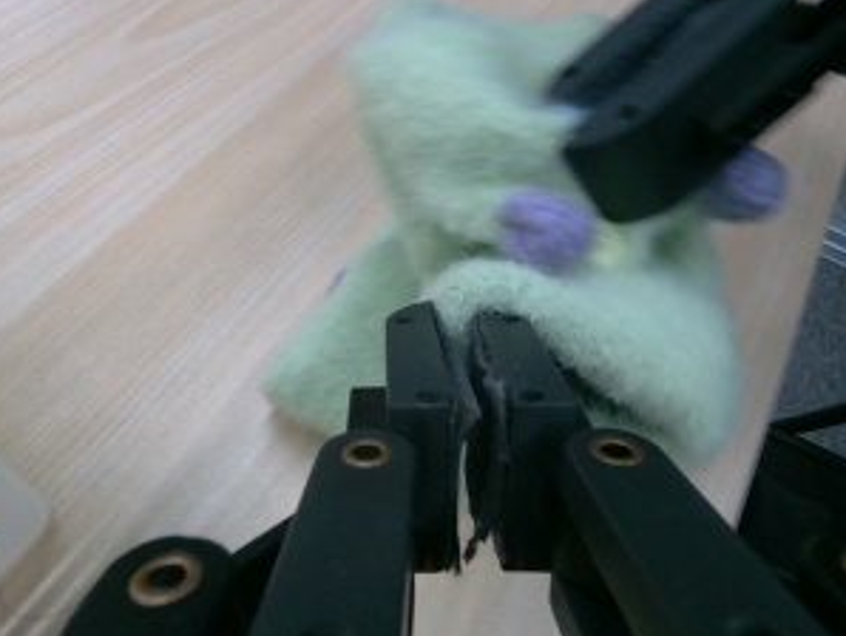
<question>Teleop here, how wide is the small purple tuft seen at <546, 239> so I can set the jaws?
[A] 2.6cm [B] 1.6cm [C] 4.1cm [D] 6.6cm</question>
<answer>[B] 1.6cm</answer>
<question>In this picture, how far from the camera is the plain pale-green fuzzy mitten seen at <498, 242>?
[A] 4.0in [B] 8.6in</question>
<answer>[A] 4.0in</answer>
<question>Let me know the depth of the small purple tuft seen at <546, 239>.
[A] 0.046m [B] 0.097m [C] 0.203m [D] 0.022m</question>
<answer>[B] 0.097m</answer>
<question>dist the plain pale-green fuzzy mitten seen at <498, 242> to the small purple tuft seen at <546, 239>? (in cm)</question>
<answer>0.8cm.</answer>
